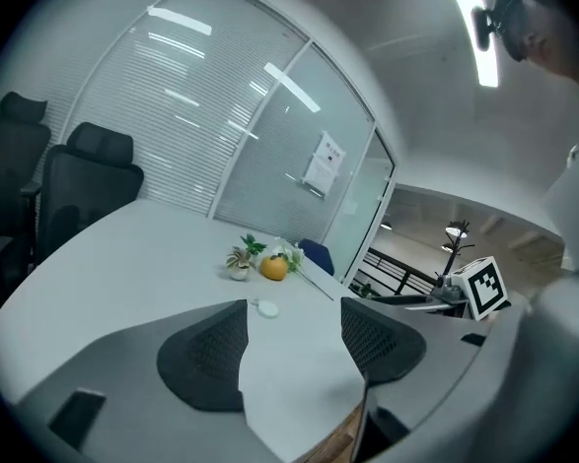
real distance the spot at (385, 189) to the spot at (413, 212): 144cm
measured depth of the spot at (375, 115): 128cm
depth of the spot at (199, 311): 7cm
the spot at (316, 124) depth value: 103cm
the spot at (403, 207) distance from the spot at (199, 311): 381cm
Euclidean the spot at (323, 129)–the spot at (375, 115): 87cm
